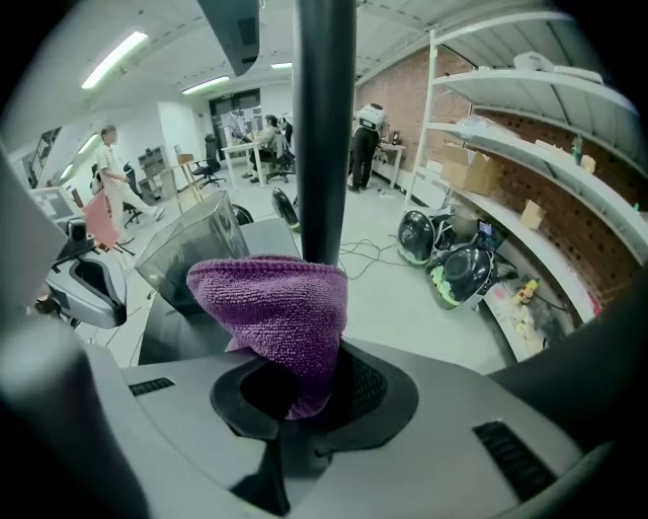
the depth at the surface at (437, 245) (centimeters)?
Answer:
Around 95.3 centimeters
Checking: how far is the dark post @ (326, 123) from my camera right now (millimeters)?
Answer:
Around 92 millimeters
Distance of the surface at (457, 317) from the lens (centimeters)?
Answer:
Around 75.7 centimeters
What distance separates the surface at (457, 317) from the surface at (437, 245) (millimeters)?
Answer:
Around 513 millimeters
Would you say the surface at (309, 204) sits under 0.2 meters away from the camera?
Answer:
Yes
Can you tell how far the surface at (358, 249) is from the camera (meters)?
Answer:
Around 1.222 meters
